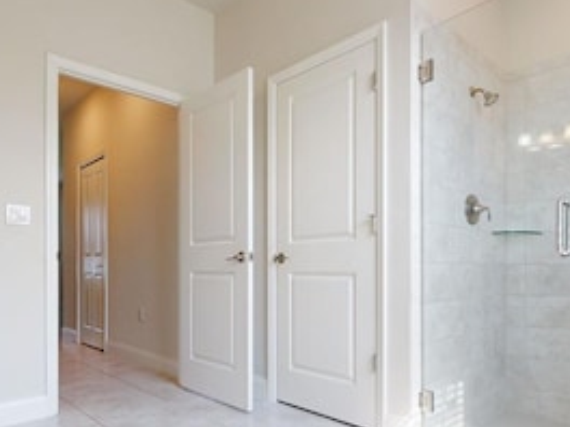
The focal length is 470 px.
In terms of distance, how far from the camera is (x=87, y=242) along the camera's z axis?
17.3ft

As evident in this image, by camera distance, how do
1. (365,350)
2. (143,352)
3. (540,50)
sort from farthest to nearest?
(143,352), (540,50), (365,350)

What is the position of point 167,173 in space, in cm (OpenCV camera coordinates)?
(-91, -28, 396)

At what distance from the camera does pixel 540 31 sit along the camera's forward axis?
8.87 feet

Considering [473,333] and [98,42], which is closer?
[473,333]

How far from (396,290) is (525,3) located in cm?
188

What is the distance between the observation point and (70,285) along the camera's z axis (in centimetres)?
565

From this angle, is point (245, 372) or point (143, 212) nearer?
point (245, 372)

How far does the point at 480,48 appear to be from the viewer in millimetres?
2672

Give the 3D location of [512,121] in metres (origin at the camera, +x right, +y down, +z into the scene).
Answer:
(1.37, -0.52, 2.74)

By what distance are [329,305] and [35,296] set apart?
1.60 metres

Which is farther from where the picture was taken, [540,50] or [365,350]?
[540,50]

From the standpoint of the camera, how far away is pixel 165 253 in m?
3.93

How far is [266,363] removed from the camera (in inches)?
113

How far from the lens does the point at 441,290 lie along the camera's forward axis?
2.25 metres

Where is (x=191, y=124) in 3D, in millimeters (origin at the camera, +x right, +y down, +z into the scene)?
(-582, -556, 3257)

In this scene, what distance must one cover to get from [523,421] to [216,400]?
1.77 m

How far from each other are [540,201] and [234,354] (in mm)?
1968

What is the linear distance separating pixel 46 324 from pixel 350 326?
1668 mm

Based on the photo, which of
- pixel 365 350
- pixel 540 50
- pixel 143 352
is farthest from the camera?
pixel 143 352

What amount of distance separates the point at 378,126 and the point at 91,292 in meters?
3.91

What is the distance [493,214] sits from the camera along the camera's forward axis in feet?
8.59

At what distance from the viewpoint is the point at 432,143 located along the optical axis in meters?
2.31
